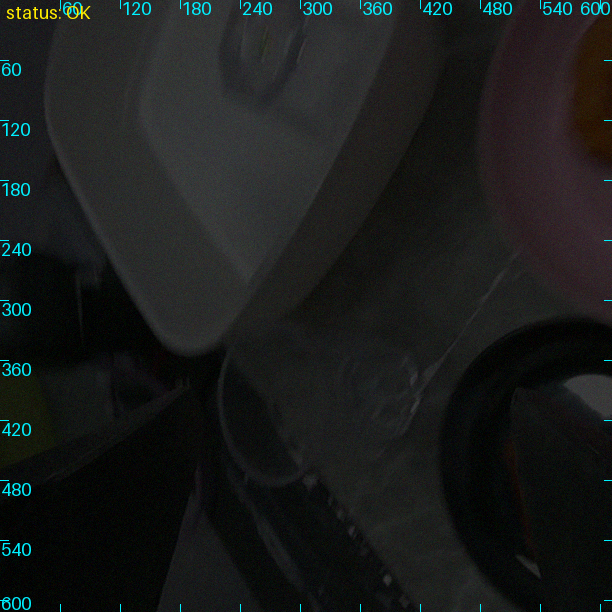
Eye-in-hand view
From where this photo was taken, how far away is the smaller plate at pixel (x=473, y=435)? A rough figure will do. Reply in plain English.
I'd estimate 12 inches.
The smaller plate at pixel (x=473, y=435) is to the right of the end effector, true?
Yes
